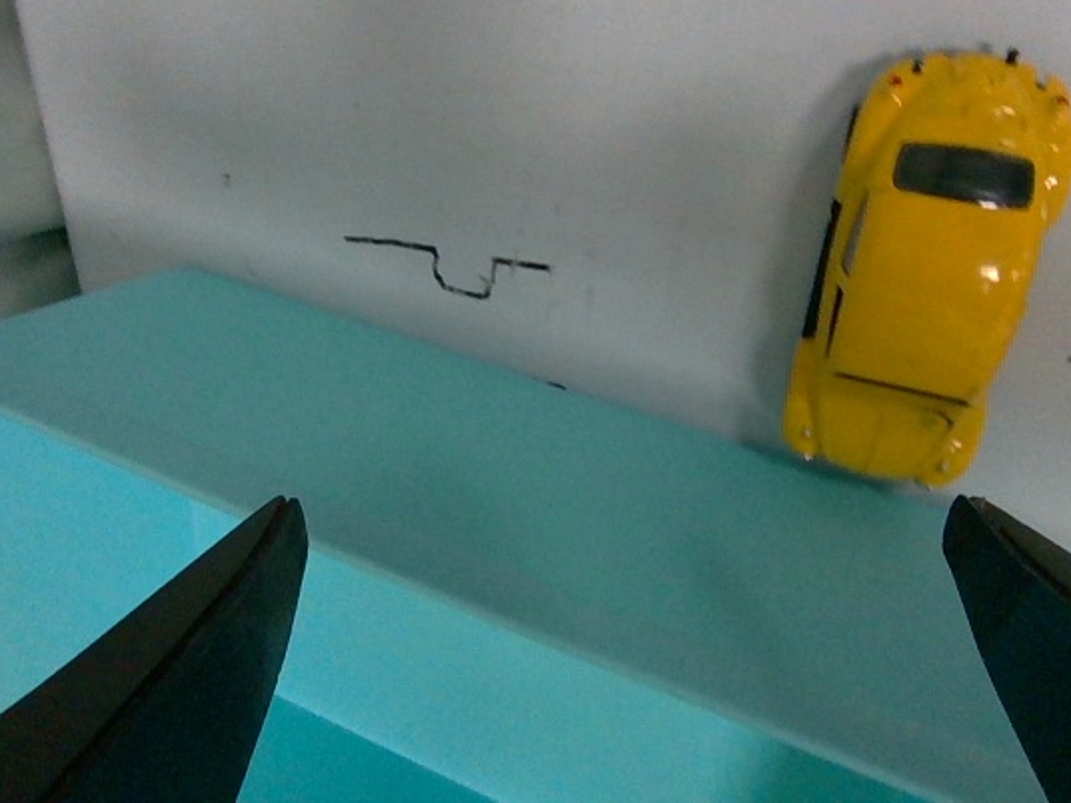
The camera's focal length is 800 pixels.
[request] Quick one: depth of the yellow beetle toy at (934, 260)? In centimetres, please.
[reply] It's roughly 16.8 cm from the lens.
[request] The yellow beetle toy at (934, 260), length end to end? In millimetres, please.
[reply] Estimated 100 mm.
